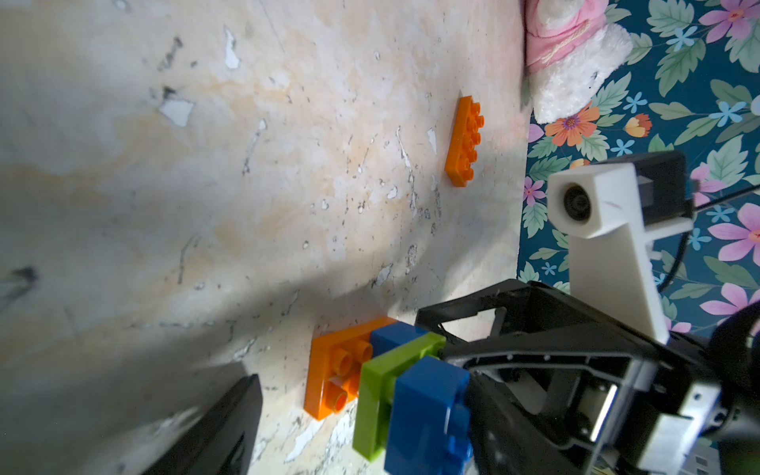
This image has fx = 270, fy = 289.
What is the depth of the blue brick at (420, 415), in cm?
8.9
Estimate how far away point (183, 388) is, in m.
0.080
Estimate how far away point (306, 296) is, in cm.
11.4
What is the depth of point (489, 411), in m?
0.083
